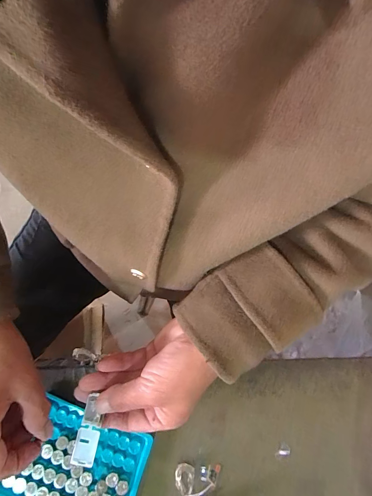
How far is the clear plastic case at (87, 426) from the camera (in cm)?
26.0
